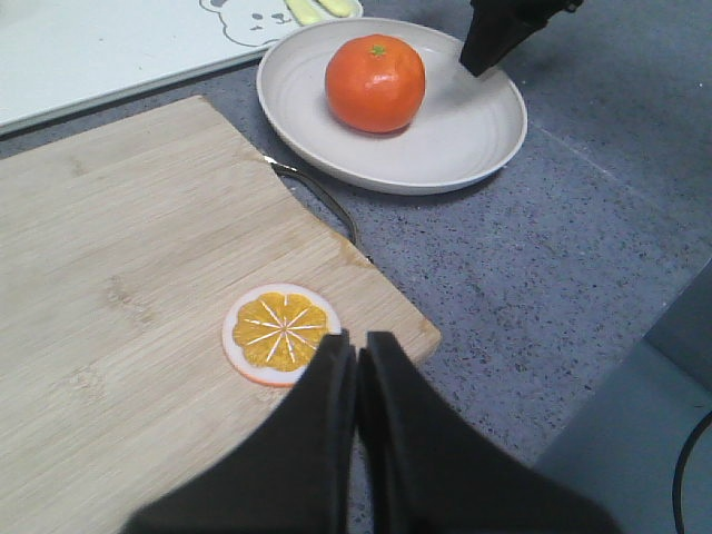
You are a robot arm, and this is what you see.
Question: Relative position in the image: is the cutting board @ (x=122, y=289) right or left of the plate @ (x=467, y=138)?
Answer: left

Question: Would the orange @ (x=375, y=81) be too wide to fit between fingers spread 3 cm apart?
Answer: Yes

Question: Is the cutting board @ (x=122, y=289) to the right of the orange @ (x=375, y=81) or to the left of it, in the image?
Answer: left

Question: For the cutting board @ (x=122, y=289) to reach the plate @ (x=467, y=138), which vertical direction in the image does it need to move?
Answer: up

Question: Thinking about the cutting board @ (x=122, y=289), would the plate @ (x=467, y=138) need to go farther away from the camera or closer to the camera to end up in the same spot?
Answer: closer

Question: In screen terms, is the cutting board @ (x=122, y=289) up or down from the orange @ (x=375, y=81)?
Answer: down

